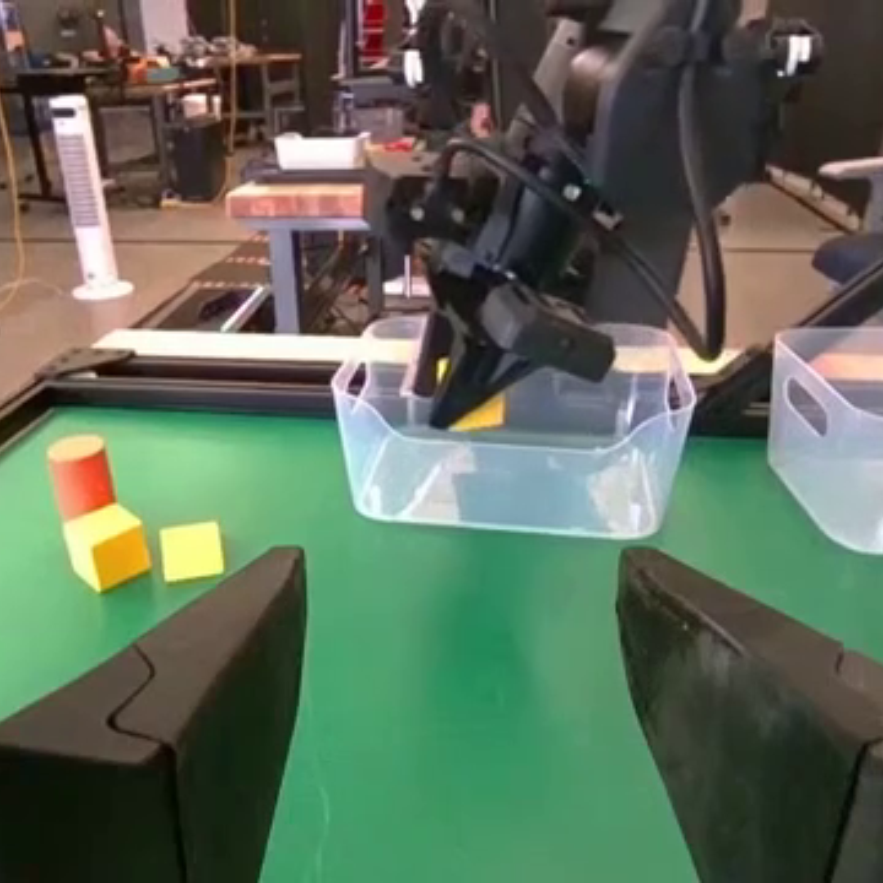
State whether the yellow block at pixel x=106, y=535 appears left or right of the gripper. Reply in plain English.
Relative to the end effector, the yellow block at pixel x=106, y=535 falls on the left.

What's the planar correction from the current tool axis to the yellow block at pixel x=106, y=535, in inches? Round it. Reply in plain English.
Aligning the claw with the yellow block at pixel x=106, y=535 in gripper coordinates takes 6 in left and 5 in down.

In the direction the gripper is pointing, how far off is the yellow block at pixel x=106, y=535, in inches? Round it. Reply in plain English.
In the gripper's forward direction, the gap from the tips to the yellow block at pixel x=106, y=535 measures 10 in.

